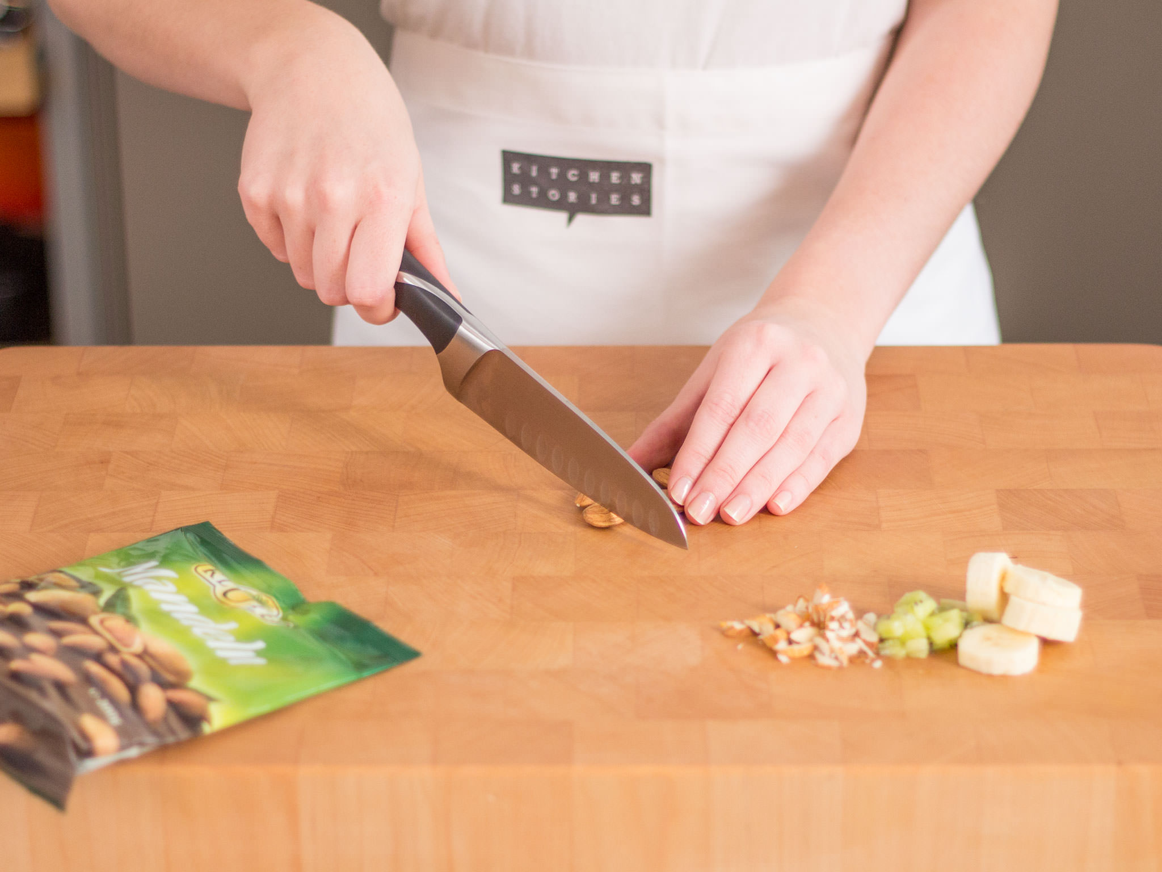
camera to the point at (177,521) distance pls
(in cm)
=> 74.4 cm
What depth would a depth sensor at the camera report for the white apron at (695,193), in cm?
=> 95.9 cm
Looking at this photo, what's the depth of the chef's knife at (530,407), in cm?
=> 74.1 cm
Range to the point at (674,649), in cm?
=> 67.1 cm
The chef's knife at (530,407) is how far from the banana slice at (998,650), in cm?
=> 22.6 cm
